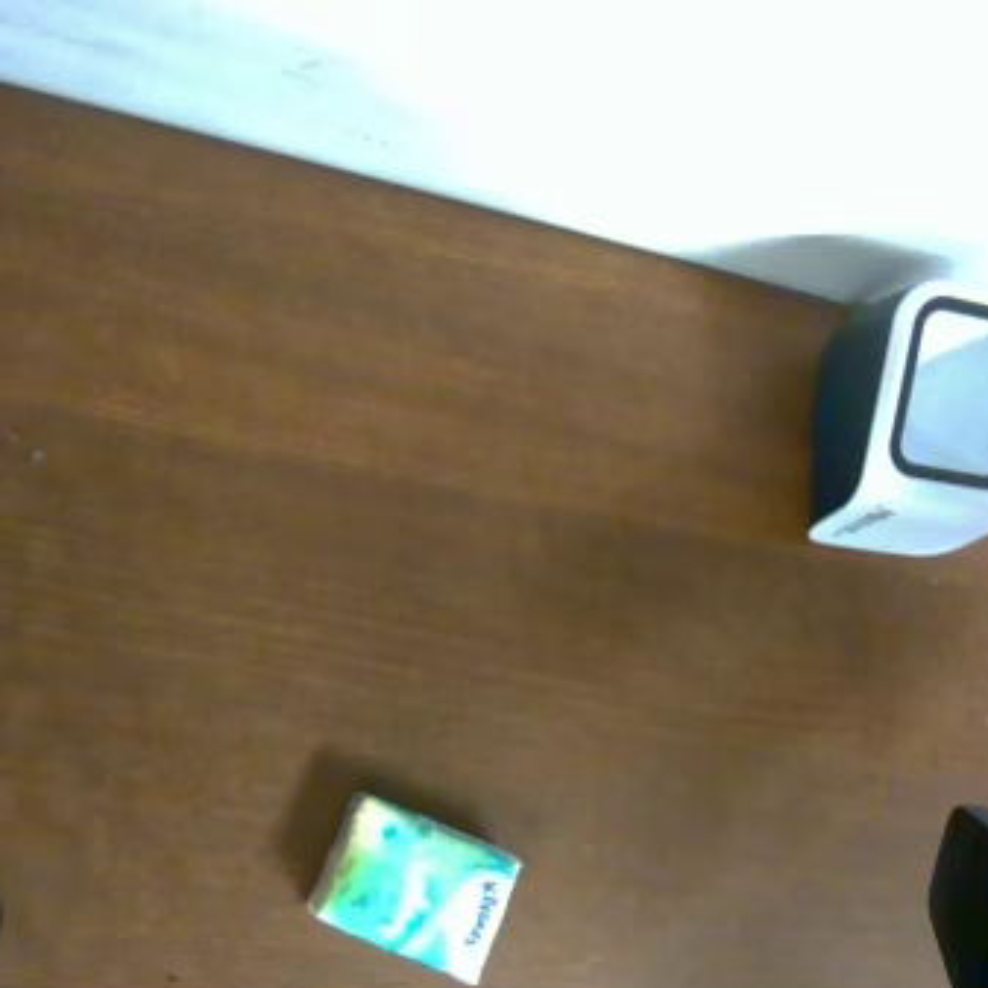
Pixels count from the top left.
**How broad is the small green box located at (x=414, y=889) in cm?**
about 5.3 cm

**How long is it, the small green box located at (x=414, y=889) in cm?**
about 7.5 cm

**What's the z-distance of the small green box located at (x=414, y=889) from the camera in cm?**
about 38.8 cm

